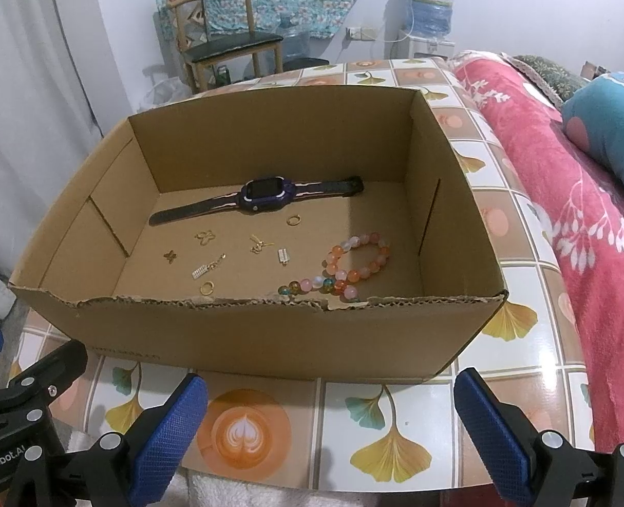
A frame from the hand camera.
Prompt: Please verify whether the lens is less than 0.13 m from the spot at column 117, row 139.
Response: No

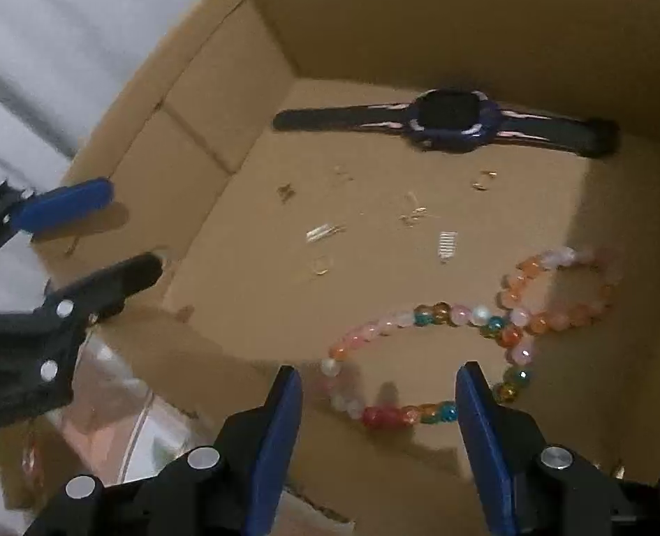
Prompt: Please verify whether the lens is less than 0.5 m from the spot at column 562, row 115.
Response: Yes

